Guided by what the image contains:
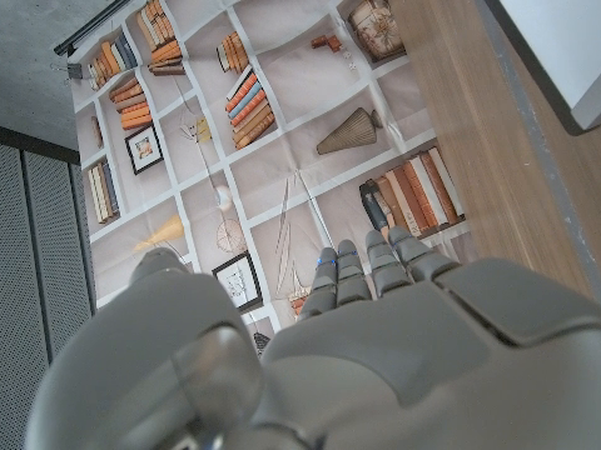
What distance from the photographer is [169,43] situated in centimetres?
75.1

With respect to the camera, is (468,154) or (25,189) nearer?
(468,154)

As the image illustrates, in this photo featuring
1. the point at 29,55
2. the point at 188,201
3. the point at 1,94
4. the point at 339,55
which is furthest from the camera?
the point at 1,94

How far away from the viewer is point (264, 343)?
557mm

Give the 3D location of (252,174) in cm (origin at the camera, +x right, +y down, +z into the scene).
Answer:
(-10.6, -10.3, 62.4)

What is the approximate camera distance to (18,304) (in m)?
1.06

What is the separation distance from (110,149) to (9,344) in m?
0.80

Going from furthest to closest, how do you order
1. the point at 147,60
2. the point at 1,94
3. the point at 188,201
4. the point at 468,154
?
the point at 1,94 → the point at 147,60 → the point at 188,201 → the point at 468,154

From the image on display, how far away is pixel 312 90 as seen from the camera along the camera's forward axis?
0.61 m

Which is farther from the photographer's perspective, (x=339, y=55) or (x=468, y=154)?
(x=339, y=55)

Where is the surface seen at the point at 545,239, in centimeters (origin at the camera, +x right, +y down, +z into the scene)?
(24.9, 1.4, 27.3)

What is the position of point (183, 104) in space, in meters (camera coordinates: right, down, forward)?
(-0.290, -0.276, 0.713)

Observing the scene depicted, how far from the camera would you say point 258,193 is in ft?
2.01

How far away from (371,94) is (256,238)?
35.9cm

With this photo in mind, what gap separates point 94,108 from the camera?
32.03 inches

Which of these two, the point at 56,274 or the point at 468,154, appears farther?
the point at 56,274

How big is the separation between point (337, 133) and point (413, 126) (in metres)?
0.15

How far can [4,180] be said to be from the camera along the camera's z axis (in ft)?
3.81

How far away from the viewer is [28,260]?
1.13 m

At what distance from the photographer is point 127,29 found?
824 millimetres

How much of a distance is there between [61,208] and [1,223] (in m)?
0.21

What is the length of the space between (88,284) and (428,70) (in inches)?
58.73

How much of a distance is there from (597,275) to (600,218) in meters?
0.05
